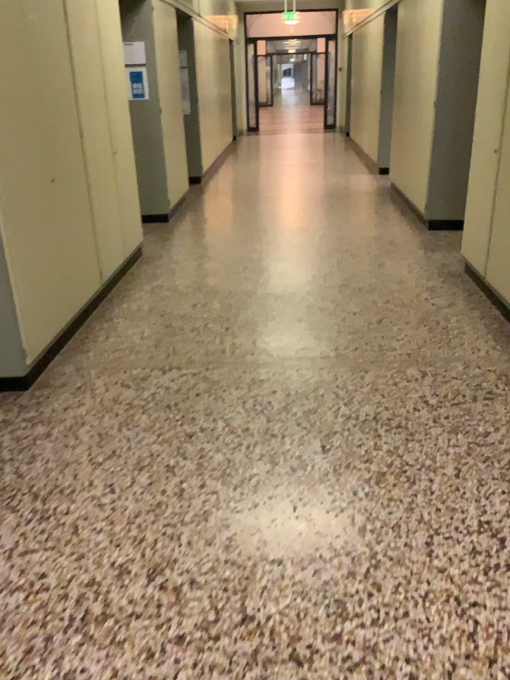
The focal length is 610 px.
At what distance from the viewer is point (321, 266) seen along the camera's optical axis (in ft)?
16.0

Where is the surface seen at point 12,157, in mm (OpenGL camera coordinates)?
(-1146, 861, -2858)

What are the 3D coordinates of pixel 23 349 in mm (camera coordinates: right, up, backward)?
(-1151, -47, -3033)

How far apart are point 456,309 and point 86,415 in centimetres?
243

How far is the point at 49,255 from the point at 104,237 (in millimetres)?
1061

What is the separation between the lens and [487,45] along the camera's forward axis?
12.3ft

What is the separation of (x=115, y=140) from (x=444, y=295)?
275 cm

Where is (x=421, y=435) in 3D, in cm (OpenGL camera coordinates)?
(72, -41, -265)

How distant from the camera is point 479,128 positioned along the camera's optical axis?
13.0 feet

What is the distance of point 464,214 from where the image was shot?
4.35 meters

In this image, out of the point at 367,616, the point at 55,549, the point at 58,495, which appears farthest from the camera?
the point at 58,495

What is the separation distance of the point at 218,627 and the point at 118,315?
2.64 metres

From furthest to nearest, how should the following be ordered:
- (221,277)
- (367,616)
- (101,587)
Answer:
(221,277) → (101,587) → (367,616)

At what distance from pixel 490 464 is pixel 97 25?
3.81 meters

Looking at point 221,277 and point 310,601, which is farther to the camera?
point 221,277

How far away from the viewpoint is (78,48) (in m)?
3.80

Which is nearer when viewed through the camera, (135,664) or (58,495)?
(135,664)

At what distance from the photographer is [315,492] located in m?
2.31

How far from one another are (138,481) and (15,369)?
1034 mm

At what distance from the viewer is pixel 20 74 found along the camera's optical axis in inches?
116

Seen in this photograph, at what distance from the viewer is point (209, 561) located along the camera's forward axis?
2.00m

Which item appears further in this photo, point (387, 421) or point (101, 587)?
point (387, 421)

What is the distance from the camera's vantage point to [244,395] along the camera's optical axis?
3.02 meters
